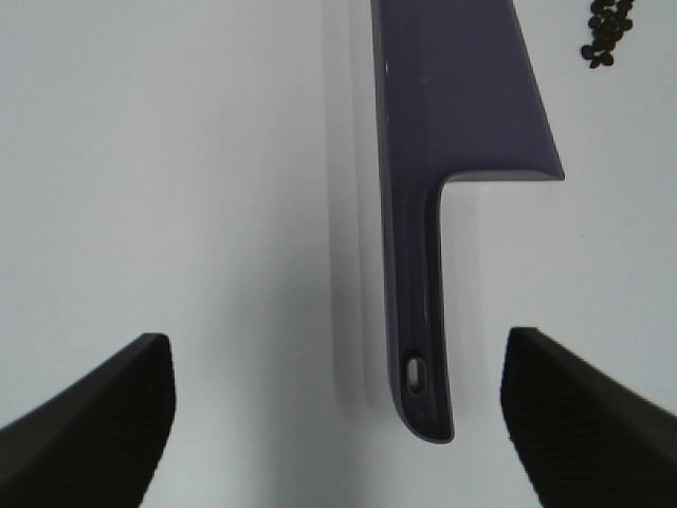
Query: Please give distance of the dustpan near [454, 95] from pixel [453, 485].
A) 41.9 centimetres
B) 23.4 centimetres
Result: B
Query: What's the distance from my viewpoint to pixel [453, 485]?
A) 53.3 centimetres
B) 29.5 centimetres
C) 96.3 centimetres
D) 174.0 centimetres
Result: B
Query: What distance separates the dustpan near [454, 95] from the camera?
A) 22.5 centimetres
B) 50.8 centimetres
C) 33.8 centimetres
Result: C
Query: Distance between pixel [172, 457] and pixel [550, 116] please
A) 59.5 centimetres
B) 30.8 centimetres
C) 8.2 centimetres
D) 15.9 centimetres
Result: B
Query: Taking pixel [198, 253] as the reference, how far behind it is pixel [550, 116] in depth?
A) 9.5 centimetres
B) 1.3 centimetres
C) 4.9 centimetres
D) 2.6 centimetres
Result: C
